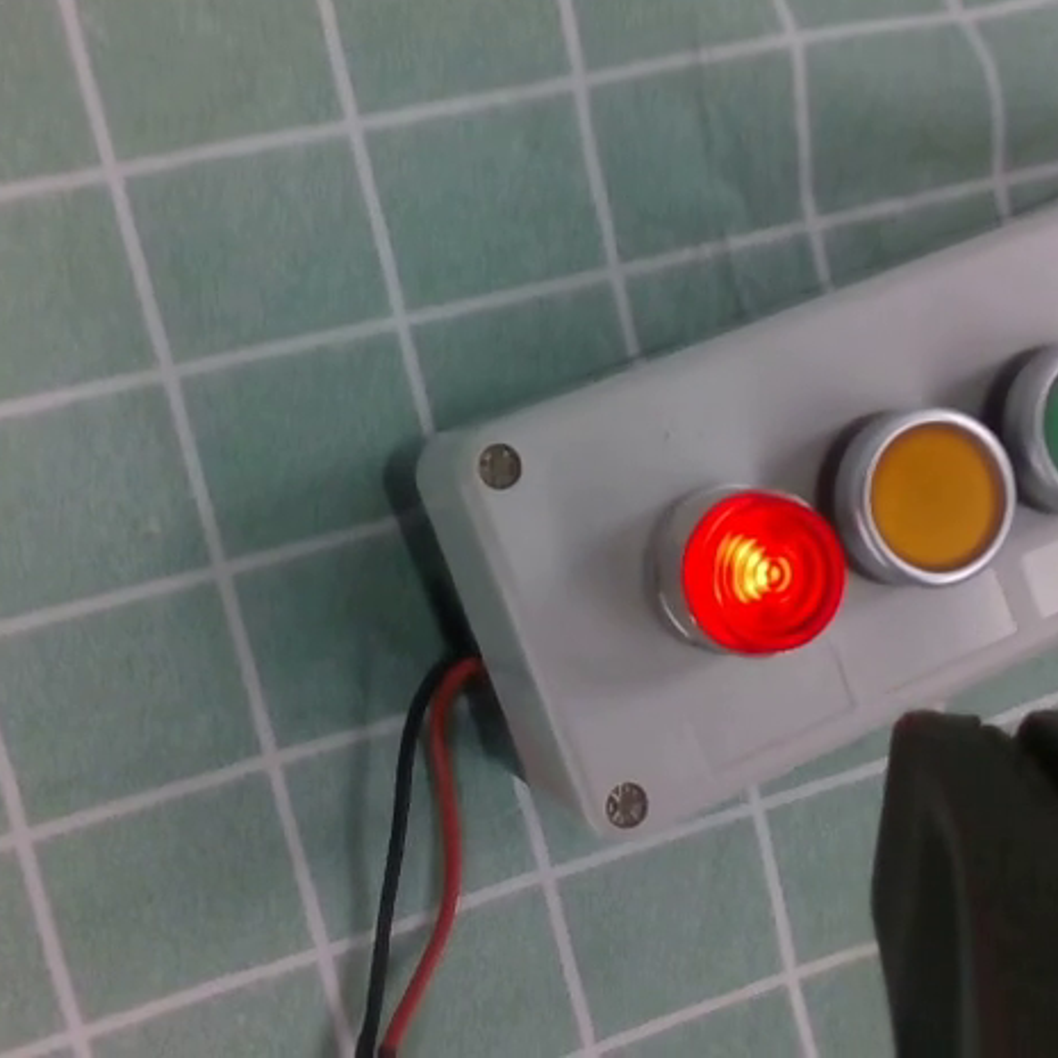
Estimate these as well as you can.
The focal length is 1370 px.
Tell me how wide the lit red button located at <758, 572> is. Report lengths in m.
Looks like 0.028 m.
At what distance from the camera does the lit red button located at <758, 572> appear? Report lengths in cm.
Estimated at 20.5 cm.
